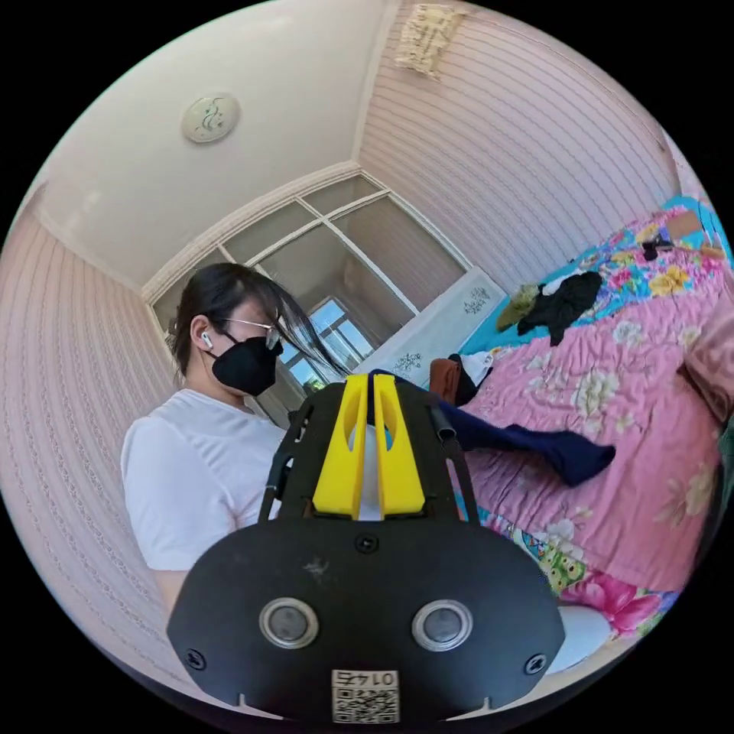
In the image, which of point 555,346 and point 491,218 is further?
point 491,218

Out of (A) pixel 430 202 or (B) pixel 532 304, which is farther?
(A) pixel 430 202

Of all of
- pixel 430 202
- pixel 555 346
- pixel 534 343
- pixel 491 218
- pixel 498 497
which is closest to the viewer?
pixel 498 497

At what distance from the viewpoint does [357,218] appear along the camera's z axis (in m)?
1.815

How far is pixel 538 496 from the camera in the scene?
0.318m

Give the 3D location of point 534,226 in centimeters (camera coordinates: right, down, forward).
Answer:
(133.1, -117.4, 112.5)

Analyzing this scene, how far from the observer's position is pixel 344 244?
173.1 cm

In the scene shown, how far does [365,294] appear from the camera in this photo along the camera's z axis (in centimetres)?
177.3

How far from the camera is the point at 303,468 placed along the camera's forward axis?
0.224 feet

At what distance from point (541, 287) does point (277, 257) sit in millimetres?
2095

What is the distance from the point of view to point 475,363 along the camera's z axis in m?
0.954

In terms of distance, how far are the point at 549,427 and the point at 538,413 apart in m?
0.087

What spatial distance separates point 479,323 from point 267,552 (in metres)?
2.010

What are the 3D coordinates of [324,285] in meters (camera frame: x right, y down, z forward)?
(-0.359, -0.769, 1.726)

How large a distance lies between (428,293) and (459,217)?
83.3 cm

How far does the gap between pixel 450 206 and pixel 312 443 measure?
7.725 ft

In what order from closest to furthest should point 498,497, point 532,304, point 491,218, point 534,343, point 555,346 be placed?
point 498,497 → point 555,346 → point 534,343 → point 532,304 → point 491,218

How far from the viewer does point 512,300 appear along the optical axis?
4.198ft

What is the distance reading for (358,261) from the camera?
177.1 cm

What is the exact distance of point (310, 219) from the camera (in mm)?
1694

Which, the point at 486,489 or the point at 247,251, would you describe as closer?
the point at 486,489

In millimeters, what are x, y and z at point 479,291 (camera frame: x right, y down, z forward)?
(1070, -789, 1775)

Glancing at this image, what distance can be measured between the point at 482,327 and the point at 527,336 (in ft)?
2.417
